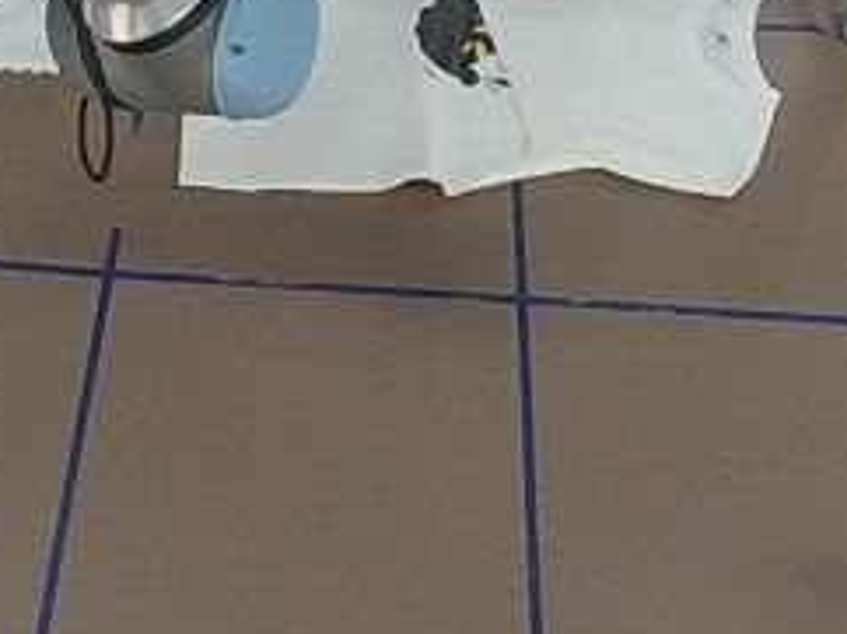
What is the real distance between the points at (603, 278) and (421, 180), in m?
0.204
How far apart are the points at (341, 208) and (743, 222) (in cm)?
40.3
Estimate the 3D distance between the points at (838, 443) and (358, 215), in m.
0.492
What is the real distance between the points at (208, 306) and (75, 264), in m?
0.141
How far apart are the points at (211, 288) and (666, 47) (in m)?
0.595
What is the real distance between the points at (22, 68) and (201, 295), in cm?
35.9
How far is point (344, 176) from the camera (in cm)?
131.4
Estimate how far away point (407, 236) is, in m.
1.278
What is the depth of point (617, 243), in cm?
127.5
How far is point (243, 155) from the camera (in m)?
1.333
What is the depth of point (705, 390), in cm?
118.0
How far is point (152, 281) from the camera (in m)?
1.248
